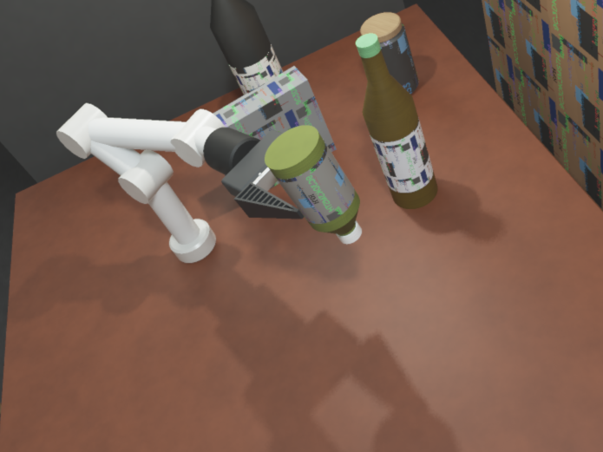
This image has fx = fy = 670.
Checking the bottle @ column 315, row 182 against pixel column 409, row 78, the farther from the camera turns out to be pixel column 409, row 78.
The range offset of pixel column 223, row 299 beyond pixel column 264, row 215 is 26.8 cm.
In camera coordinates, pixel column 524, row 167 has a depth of 106.3 cm.
